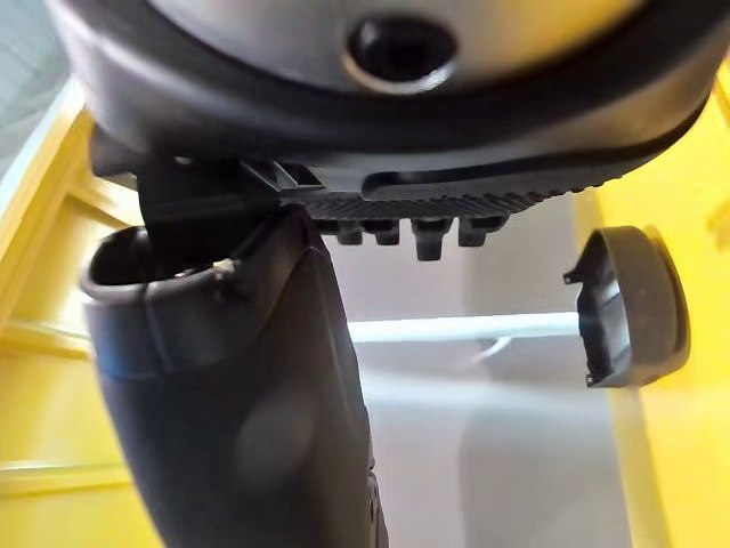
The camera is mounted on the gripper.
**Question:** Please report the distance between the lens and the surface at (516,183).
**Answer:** 66 mm.

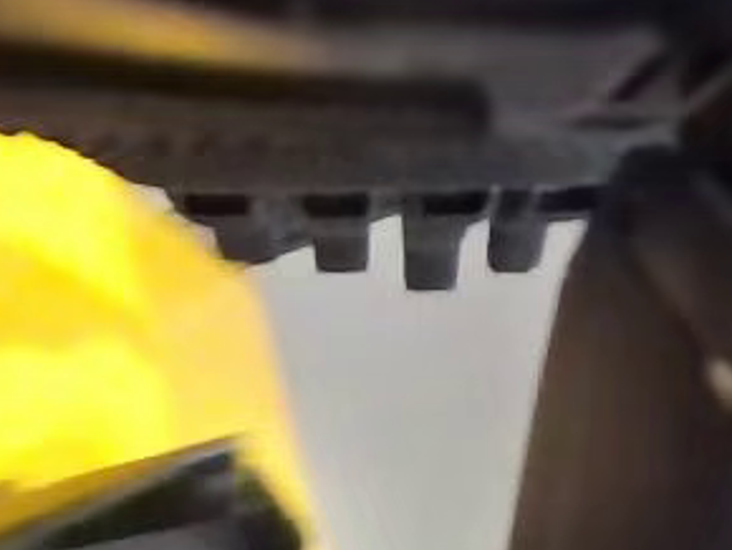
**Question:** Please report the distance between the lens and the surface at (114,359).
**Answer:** 256 mm.

